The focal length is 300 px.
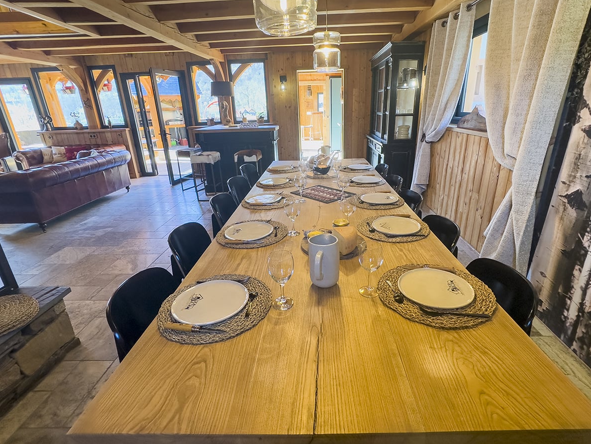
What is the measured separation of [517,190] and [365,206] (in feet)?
3.46

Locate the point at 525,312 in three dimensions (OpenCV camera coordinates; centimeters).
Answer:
(82, 32, 102)

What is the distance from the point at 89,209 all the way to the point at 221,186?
6.51 feet

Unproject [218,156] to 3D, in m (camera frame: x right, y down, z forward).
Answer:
(-1.21, -1.05, 4.83)

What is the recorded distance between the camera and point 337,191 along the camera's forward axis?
226 cm

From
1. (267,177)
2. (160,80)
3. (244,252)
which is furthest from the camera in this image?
(160,80)

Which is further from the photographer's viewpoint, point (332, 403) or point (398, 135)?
point (398, 135)

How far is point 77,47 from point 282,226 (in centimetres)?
538

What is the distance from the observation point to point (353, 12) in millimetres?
3155

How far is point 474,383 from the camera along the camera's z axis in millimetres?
681

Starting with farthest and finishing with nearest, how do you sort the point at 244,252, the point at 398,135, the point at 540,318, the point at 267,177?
the point at 398,135, the point at 267,177, the point at 540,318, the point at 244,252

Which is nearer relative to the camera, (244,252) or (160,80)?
(244,252)

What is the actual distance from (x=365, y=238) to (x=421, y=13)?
337 centimetres

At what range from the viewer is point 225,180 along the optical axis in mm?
5197

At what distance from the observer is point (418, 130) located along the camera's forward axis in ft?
13.1

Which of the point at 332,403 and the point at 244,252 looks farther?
the point at 244,252

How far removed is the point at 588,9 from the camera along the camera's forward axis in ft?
4.85

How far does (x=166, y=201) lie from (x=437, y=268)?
15.4ft

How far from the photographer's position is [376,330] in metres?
0.87

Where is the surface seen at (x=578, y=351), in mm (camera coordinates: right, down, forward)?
(1600, 727, 1610)

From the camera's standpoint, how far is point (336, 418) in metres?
0.62

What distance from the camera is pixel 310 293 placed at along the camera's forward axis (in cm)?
106

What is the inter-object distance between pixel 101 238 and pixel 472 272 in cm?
378
